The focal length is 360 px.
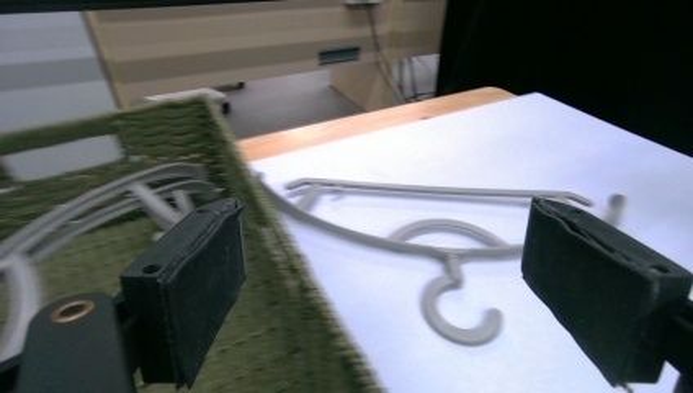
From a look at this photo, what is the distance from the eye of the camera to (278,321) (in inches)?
10.67

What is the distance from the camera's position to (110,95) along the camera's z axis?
1199mm

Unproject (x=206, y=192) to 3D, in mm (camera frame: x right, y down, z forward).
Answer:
(-143, -3, 365)

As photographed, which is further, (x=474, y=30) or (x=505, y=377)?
(x=474, y=30)

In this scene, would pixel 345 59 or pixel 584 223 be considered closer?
pixel 584 223

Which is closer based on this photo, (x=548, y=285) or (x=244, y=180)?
(x=548, y=285)

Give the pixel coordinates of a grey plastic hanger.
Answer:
(409, 234)

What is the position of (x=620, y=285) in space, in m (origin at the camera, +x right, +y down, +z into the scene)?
(0.052, 0.017, 0.066)

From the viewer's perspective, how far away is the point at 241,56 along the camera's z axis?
1.37 meters

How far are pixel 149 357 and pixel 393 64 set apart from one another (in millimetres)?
1842

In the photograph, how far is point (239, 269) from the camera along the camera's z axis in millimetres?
93

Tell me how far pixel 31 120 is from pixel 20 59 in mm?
183

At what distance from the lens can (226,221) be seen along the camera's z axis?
0.278 ft

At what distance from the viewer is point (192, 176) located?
1.153 ft

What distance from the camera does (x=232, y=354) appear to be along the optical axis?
0.25m

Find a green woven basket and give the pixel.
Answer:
[270,271]

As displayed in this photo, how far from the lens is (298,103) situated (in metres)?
1.96

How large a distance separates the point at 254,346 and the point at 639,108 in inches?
43.16

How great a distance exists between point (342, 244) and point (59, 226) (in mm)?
226
